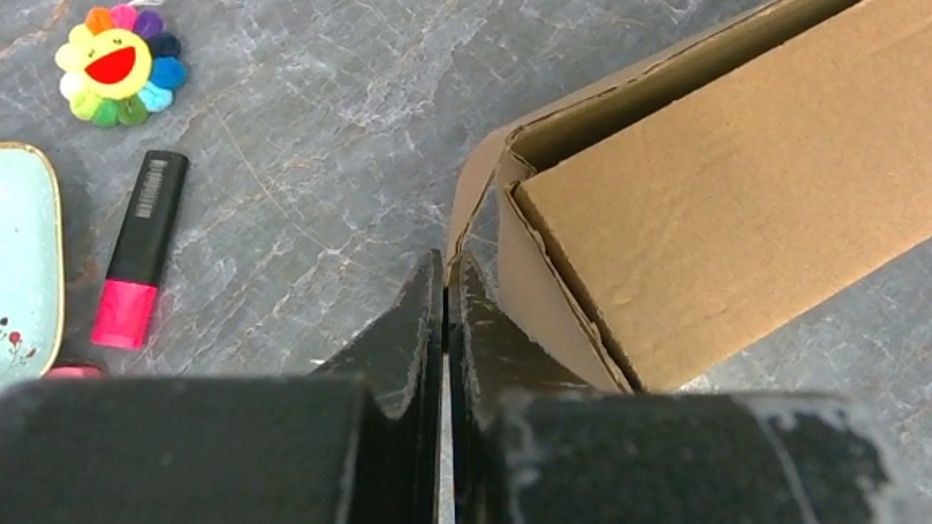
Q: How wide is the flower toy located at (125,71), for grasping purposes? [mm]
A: 65 mm
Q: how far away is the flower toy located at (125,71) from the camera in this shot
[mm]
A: 354 mm
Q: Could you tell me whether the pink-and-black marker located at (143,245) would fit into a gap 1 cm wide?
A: No
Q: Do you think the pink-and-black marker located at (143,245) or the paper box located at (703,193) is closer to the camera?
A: The paper box
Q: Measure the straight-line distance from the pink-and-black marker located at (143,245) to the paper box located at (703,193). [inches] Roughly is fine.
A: 11 in
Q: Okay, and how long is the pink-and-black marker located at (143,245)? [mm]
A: 105 mm
